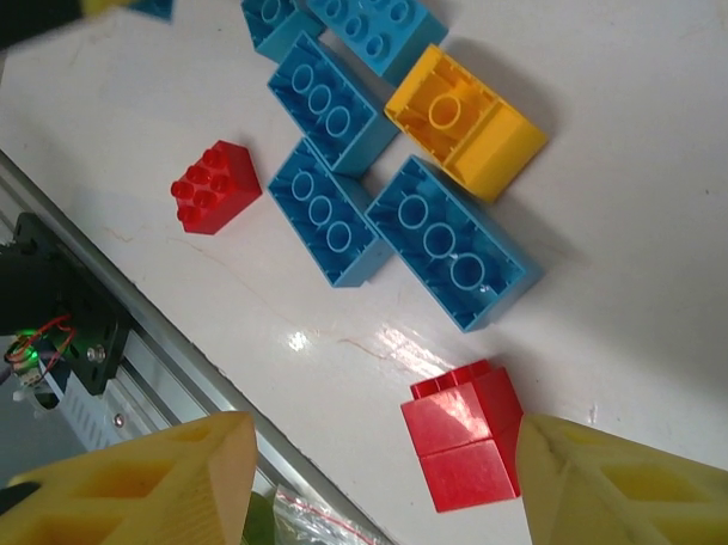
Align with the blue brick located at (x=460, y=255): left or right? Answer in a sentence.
To center on the blue brick located at (x=460, y=255), the arm must translate right.
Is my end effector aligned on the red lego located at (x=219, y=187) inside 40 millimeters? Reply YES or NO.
NO
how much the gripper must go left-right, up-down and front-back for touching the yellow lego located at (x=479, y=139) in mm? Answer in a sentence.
Along the gripper's own axes, the yellow lego located at (x=479, y=139) is offset from the fingertips by 33 millimeters right, 38 millimeters up and 103 millimeters forward.
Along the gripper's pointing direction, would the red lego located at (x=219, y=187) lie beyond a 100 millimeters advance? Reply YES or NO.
YES
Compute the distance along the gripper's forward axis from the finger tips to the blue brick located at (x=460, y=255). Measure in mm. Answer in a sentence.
Depth-wise, along the approach, the blue brick located at (x=460, y=255) lies in front of the fingers by 89 millimeters.
